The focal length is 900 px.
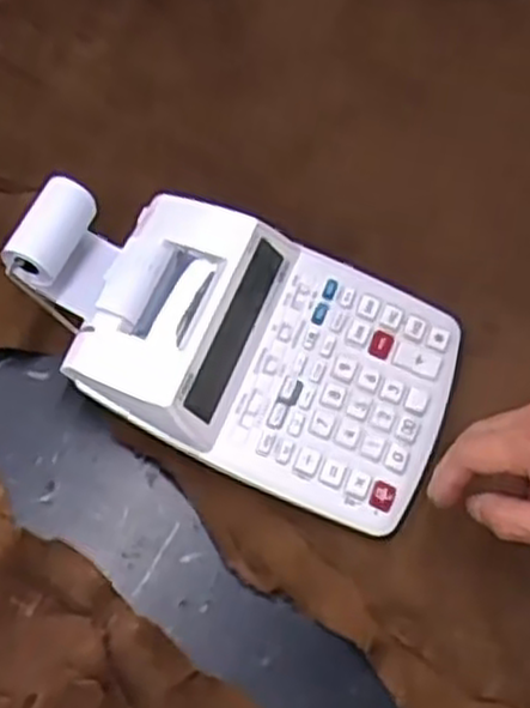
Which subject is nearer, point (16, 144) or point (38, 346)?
point (38, 346)

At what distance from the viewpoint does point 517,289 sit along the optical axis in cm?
64.0

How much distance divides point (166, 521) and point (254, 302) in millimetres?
146

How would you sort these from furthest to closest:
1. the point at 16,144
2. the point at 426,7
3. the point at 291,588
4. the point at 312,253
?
the point at 426,7
the point at 16,144
the point at 312,253
the point at 291,588

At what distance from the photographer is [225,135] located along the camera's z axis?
0.660 m

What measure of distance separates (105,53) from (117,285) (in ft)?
0.789

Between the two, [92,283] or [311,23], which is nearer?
[92,283]

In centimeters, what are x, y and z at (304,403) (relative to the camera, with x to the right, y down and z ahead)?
(2.4, 3.0, 55.9)

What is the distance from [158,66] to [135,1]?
74 mm

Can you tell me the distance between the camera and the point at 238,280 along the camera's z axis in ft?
1.869

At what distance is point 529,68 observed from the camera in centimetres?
74.4

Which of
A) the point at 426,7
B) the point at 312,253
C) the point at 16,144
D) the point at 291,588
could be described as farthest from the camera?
the point at 426,7

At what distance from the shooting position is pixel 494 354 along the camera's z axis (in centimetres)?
62.6

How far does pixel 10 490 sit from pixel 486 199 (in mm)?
385

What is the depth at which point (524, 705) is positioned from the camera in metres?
0.529

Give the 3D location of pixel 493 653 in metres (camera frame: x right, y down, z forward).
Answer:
(0.133, 0.174, 0.539)

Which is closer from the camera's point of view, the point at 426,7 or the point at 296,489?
the point at 296,489

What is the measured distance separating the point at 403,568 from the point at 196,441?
14.5 cm

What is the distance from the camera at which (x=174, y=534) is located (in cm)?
54.7

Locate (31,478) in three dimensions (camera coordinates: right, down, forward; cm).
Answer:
(-14.3, 7.6, 55.0)

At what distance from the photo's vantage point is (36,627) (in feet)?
1.659

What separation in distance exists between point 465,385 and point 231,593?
210 millimetres

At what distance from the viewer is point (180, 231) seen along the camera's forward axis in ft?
1.870
